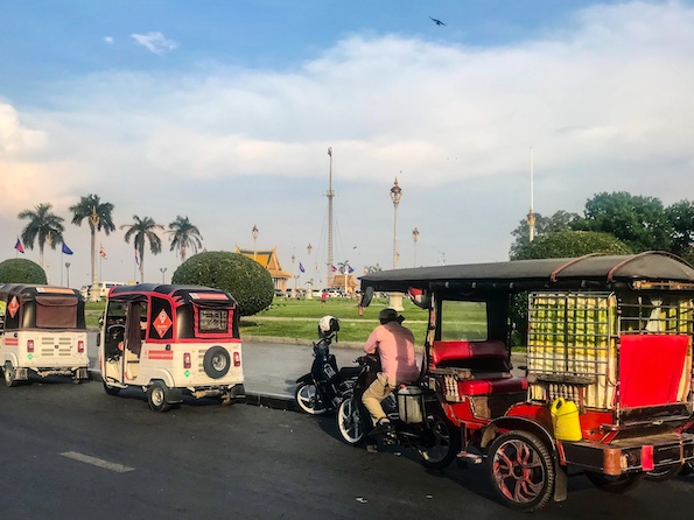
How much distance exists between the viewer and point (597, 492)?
25.4 ft

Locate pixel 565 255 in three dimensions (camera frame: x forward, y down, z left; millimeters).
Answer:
(18346, -97, -5211)

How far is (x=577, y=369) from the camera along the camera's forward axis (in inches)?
265

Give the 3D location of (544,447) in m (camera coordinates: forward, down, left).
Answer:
(6.84, 1.68, -1.76)

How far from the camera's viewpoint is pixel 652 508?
283 inches

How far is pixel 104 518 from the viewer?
634cm

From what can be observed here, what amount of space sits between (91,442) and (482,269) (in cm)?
560

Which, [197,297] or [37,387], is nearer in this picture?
[197,297]

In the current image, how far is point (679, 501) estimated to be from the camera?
7475 millimetres

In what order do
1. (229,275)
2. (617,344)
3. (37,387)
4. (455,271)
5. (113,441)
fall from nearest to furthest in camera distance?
(617,344) < (455,271) < (113,441) < (37,387) < (229,275)

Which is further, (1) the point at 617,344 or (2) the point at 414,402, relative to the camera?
(2) the point at 414,402

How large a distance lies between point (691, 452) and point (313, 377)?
21.6ft

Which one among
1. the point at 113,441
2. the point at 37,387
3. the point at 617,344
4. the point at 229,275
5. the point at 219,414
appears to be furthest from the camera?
the point at 229,275

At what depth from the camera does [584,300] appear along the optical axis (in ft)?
22.3

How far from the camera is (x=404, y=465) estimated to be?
348 inches

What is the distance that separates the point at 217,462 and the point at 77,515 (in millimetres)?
2491

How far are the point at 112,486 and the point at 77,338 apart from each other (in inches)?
370

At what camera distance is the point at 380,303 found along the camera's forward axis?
2736 inches

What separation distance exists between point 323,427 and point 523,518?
5.04 meters

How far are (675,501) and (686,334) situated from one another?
5.49 ft

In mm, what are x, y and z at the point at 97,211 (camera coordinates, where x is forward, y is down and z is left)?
(70877, -4647, 23966)

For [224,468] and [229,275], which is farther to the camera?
[229,275]

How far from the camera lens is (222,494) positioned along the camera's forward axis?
23.7 ft
